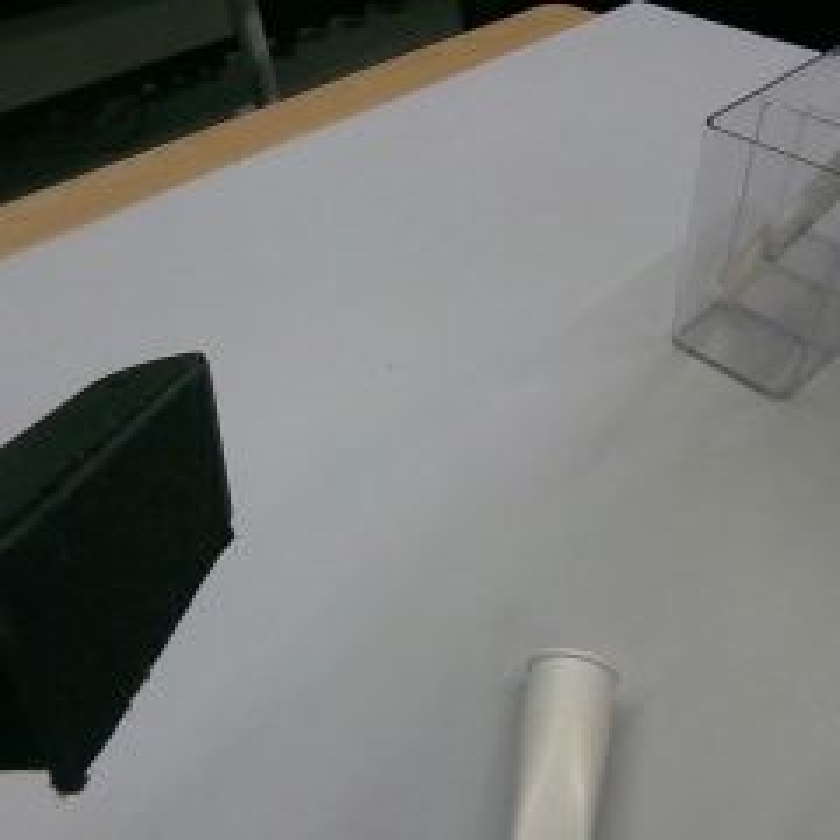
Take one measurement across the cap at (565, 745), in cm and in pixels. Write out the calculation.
True span ≈ 2.2 cm
Endpoints: (522, 741), (606, 750)
Span in pixels = √((606 - 522)² + (750 - 741)²) = 84 px
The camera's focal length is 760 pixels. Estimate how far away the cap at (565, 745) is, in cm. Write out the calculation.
Distance from the camera = focal length · true span / span in pixels = 760 · 2.2 / 84 = 19.9 cm
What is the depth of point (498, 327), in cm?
35.3
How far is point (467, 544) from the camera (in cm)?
27.0
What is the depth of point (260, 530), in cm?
27.5
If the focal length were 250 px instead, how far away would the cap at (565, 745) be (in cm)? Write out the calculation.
Distance from the camera = focal length · true span / span in pixels = 250 · 2.2 / 84 = 6.5 cm
